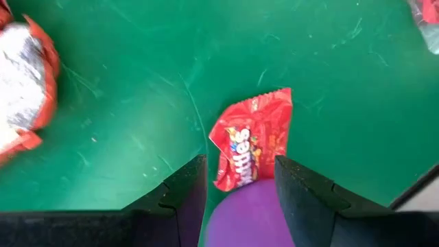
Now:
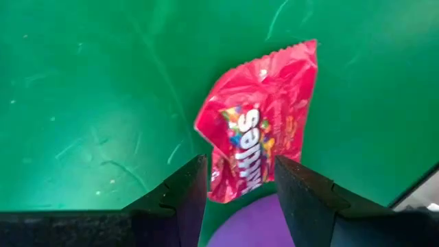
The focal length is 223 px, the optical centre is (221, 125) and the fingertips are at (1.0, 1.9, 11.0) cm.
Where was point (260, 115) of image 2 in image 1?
[250, 133]
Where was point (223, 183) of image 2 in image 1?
[225, 176]
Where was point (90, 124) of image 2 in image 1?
[148, 131]
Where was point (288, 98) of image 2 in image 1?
[270, 124]
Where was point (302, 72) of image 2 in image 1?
[280, 108]
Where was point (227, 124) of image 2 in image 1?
[229, 137]
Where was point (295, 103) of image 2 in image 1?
[277, 127]
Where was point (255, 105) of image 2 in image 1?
[247, 127]
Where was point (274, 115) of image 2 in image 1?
[260, 134]
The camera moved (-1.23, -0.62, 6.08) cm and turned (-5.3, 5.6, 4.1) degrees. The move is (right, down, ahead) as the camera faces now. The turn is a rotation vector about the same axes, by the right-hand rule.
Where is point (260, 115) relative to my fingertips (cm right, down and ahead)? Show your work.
Match in image 1: (250, 133)
Lens distortion: small
Without the rotation = (250, 133) rotated by (5.3, -5.6, -4.1) degrees = (228, 111)
Shift in x = 228 - 260 = -32 px
Pixels from centre = 228 - 221 = 7 px
Depth = (focal length * move right - pixels from centre * move ahead) / shift = (223 * (-1.23) - 7 * 6.08) / (-32) = (-274.29 - 42.56) / (-32) = -316.85 / (-32) = 9.9 cm
Right of the camera = (x - centre x) * depth / focal length = (260 - 221) * 9.9 / 223 = 1.7 cm
Down from the camera = (y - centre y) * depth / focal length = (115 - 125) * 9.9 / 223 = -0.4 cm
Offset = (right, down, depth) - fingertips = (1.7, -0.4, 9.9) - (1.0, 1.9, 11.0) = (0.7, -2.3, -1.1) cm
Is that point where the fingertips would close? no
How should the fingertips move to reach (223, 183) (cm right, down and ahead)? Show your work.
Match in image 1: (225, 176)
Lens distortion: small
Without the rotation = (225, 176) rotated by (5.3, -5.6, -4.1) degrees = (206, 155)
Shift in y = 155 - 183 = -28 px
Pixels from centre = 155 - 125 = 30 px
Depth = (focal length * move down - pixels from centre * move ahead) / shift = (223 * (-0.62) - 30 * 6.08) / (-28) = (-138.26 - 182.4) / (-28) = -320.66 / (-28) = 11.5 cm
Right of the camera = (x - centre x) * depth / focal length = (223 - 221) * 11.5 / 223 = 0.1 cm
Down from the camera = (y - centre y) * depth / focal length = (183 - 125) * 11.5 / 223 = 3.0 cm
Offset = (right, down, depth) - fingertips = (0.1, 3.0, 11.5) - (1.0, 1.9, 11.0) = (-0.9, 1.1, 0.5) cm
Is that point where the fingertips would close? maybe
